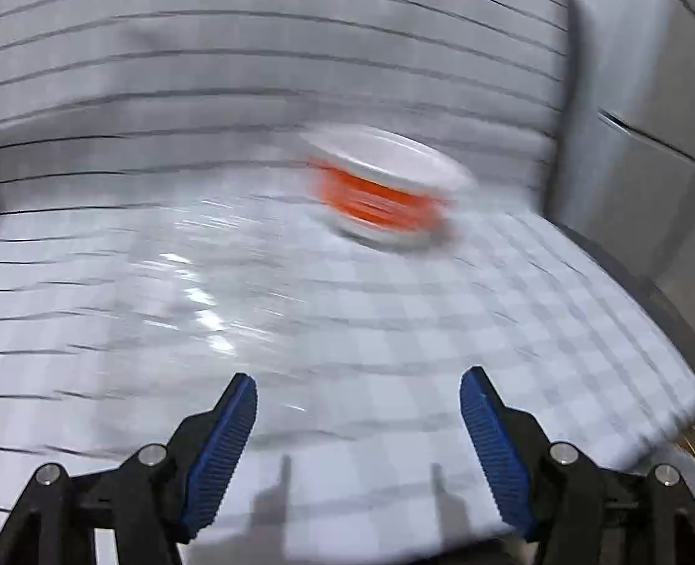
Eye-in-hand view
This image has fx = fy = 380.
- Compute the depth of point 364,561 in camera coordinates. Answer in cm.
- Looks like 14.0 cm.
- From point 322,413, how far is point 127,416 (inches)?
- They're about 4.4 in apart.
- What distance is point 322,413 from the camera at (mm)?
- It's roughly 199 mm from the lens.
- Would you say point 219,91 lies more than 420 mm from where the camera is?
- no
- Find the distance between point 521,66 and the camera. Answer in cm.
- 38.9 cm or so.
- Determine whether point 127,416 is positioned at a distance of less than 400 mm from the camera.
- yes
